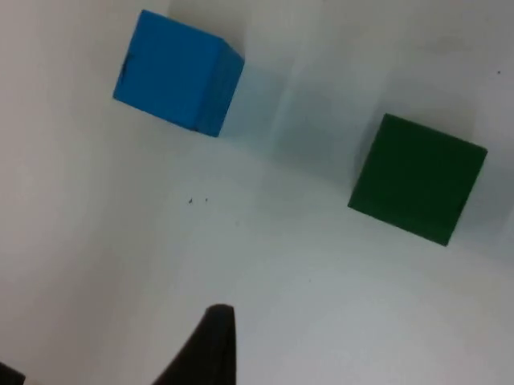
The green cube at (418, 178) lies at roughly 23.3 cm from the camera.
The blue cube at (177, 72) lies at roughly 25.6 cm from the camera.
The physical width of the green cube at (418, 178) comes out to 5.0 cm.
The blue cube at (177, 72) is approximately 6.5 cm in width.
